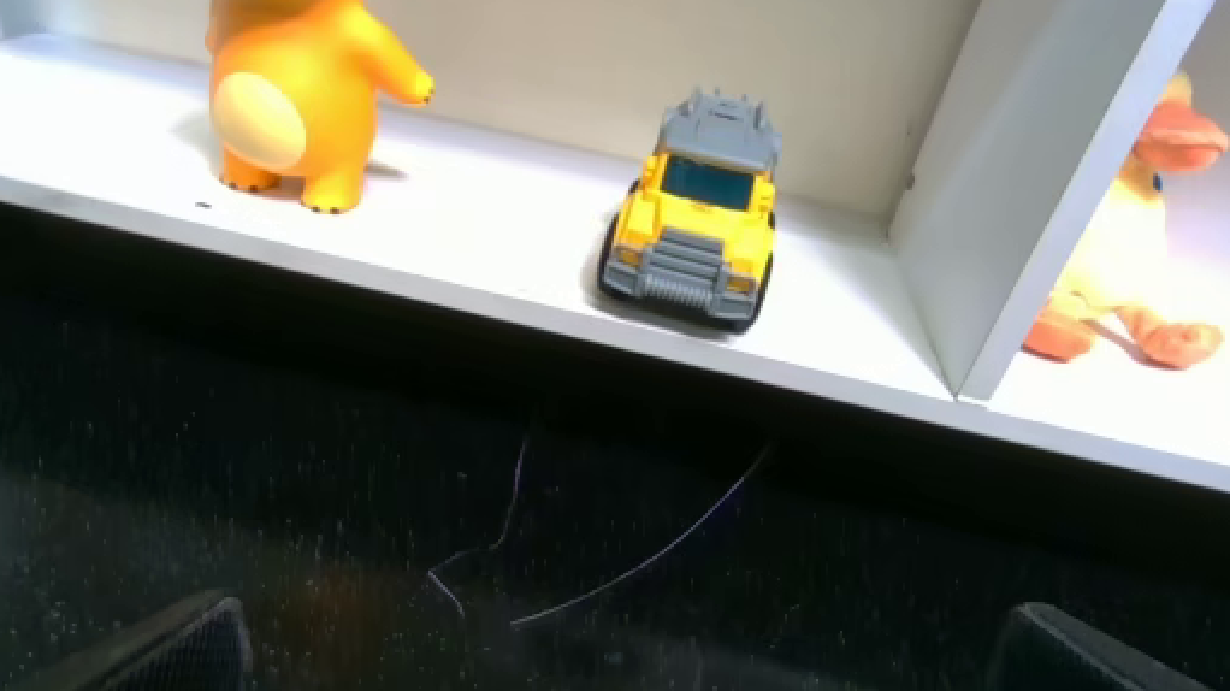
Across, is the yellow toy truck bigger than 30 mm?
Yes

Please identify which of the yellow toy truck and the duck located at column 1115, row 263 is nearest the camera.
yellow toy truck

